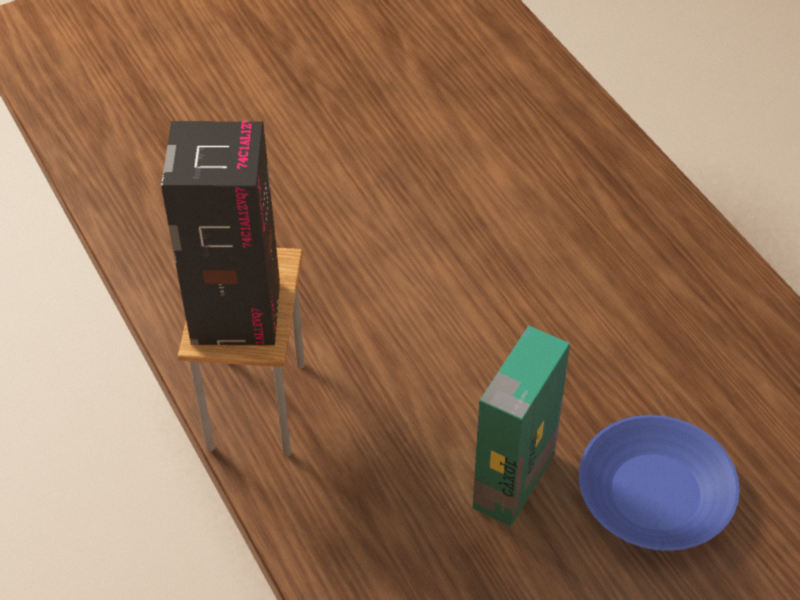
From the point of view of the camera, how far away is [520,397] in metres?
1.224

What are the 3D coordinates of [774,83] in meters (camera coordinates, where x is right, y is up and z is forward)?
(0.676, 0.391, 2.647)

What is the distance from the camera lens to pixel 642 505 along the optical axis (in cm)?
135.2

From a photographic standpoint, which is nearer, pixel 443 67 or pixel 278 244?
pixel 278 244

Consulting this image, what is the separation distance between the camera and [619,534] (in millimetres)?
1311

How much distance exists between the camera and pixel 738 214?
2.443 metres

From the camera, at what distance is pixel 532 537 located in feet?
4.382

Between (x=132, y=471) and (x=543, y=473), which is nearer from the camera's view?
(x=543, y=473)

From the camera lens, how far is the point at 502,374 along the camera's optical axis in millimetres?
1239

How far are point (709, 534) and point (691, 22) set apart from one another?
1.641 m

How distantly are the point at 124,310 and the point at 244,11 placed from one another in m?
0.483

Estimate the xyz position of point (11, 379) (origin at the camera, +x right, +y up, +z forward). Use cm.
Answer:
(-59.2, -12.1, 223.2)

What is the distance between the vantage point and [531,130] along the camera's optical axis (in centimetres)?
167.3

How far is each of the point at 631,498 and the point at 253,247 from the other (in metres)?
0.441

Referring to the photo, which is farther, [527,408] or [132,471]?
[132,471]

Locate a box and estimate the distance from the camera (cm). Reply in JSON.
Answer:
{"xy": [519, 424], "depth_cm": 121.6}

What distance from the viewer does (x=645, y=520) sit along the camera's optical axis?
134.2cm

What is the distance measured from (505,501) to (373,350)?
23.8 cm
